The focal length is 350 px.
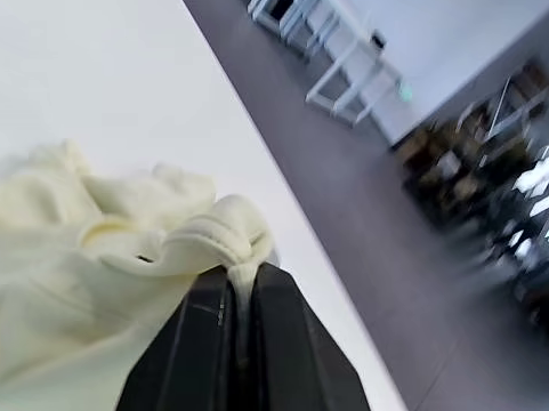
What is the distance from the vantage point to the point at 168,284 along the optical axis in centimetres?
9.8

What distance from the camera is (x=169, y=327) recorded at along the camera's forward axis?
0.210 ft

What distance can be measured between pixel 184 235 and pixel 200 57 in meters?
0.584

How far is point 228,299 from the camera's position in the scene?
0.239ft

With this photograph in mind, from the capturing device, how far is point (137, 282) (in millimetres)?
101

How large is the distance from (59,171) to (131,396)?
0.820ft

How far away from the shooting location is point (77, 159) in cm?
27.7

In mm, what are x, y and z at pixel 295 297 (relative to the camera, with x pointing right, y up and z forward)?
(4, -20, 73)

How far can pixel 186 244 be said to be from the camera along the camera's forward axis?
90 mm

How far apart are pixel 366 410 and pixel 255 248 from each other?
0.159 ft

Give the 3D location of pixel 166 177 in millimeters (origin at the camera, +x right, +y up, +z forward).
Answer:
(-106, 27, 338)

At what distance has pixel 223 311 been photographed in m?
0.068

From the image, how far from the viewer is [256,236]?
97mm

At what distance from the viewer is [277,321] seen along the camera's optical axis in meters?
0.066

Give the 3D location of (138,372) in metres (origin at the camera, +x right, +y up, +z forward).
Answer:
(-0.024, -0.030, 0.057)
